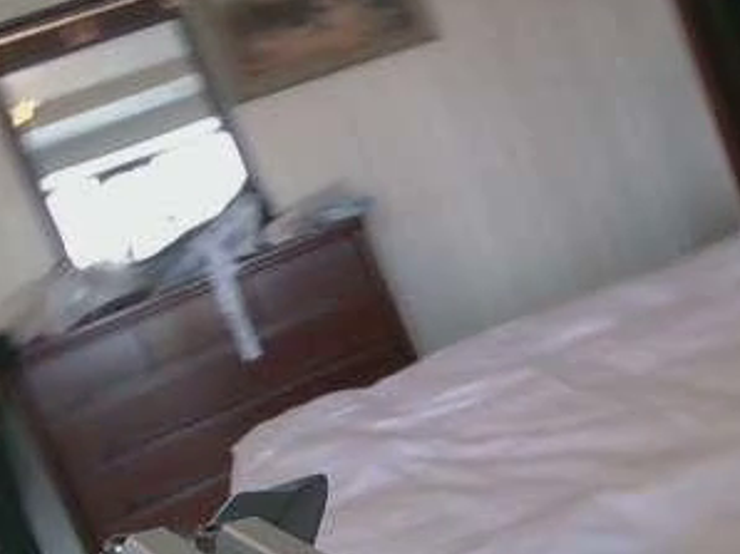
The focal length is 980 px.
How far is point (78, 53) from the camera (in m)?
3.315
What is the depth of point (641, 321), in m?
1.427
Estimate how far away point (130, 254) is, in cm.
318.7
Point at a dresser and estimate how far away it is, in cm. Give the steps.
Pixel: (140, 398)
Endpoints: (48, 461), (401, 319)
Size in pixels = sqrt((401 - 48)^2 + (461 - 319)^2) = 380 px
Physical size: about 114.3 cm
Distance from the camera = focal length * physical size / size in pixels = 980 * 114.3 / 380 = 294.8 cm
